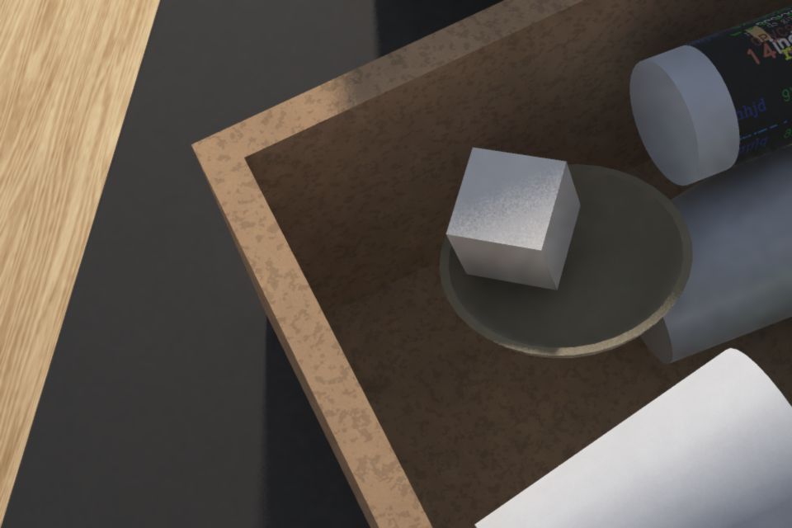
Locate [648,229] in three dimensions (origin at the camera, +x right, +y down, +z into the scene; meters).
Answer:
(0.084, -0.011, 0.521)

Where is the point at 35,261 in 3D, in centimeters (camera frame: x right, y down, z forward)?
(-30.7, -0.2, 134.2)

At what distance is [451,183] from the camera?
0.560 meters

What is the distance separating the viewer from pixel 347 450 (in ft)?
1.449

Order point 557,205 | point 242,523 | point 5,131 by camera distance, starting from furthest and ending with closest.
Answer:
point 5,131 > point 242,523 > point 557,205

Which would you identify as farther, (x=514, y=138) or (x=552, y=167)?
(x=514, y=138)

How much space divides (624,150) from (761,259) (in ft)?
0.304

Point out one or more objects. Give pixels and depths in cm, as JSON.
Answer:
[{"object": "bowl", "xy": [598, 278], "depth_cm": 52.0}]

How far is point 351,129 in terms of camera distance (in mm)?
507

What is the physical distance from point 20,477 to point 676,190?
0.886 ft

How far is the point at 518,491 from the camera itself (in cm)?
55.3

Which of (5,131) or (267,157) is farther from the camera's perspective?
(5,131)

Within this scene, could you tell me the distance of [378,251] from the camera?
575mm

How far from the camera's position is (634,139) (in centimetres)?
59.2

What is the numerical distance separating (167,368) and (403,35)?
0.173 meters

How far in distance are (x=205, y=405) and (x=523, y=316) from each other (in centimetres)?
13.9

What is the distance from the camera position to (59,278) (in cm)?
133.1

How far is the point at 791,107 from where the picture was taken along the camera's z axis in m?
0.502
